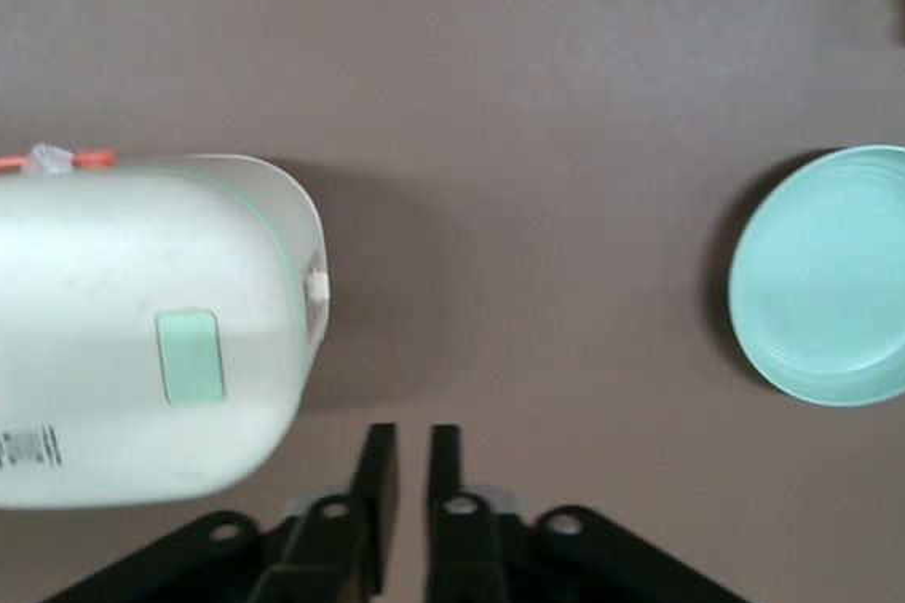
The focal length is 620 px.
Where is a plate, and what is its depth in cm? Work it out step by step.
Location: (846, 262)
Edge pixels: (845, 150), (845, 404)
Span in pixels = 404 − 150 = 254 px
Actual span ≈ 19.7 cm
Depth = focal length × actual span ÷ span in pixels = 620 × 19.7 ÷ 254 = 48.1 cm
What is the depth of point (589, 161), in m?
0.45
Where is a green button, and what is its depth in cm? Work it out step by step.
Location: (187, 332)
Edge pixels: (162, 360), (219, 354)
Span in pixels = √((219 − 162)² + (360 − 354)²) = 57 px
Actual span ≈ 2.5 cm
Depth = focal length × actual span ÷ span in pixels = 620 × 2.5 ÷ 57 = 27.2 cm
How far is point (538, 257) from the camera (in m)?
0.46
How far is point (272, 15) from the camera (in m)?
0.41
